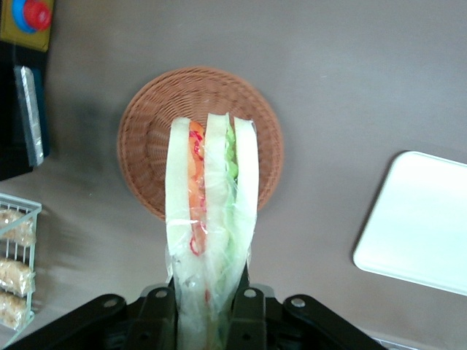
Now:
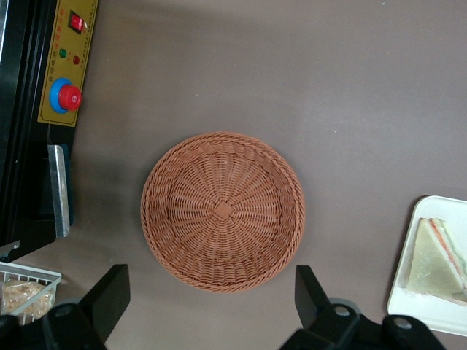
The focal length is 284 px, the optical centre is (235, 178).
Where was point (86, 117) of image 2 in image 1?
[59, 41]
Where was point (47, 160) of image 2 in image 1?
[15, 85]
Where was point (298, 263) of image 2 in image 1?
[271, 209]
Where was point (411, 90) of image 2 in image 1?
[409, 35]
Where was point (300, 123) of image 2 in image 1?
[287, 65]
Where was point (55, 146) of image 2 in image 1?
[23, 68]
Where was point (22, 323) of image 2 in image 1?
[6, 249]
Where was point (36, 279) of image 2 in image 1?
[17, 207]
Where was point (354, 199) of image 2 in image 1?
[335, 149]
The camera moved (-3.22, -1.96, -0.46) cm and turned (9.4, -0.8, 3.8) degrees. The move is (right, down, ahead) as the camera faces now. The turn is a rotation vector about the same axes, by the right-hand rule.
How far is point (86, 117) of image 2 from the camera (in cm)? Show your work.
Same point in image 1: (59, 41)
Lens distortion: small
Corrected for the turn = (59, 41) rotated by (-9.4, 0.8, -3.8) degrees = (68, 106)
Parallax in x = 68 - 86 = -18 px
Pixels from centre = 68 - 235 = -167 px
Depth = (focal length * move right - pixels from centre * move ahead) / parallax = (284 * (-3.22) - (-167) * (-0.46)) / (-18) = (-914.48 - 76.82) / (-18) = -991.3 / (-18) = 55.1 cm
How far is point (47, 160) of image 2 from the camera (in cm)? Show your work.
Same point in image 1: (15, 85)
Lens distortion: small
Corrected for the turn = (15, 85) rotated by (-9.4, 0.8, -3.8) degrees = (25, 149)
Parallax in x = 25 - 47 = -22 px
Pixels from centre = 25 - 235 = -210 px
Depth = (focal length * move right - pixels from centre * move ahead) / parallax = (284 * (-3.22) - (-210) * (-0.46)) / (-22) = (-914.48 - 96.6) / (-22) = -1011.08 / (-22) = 46.0 cm
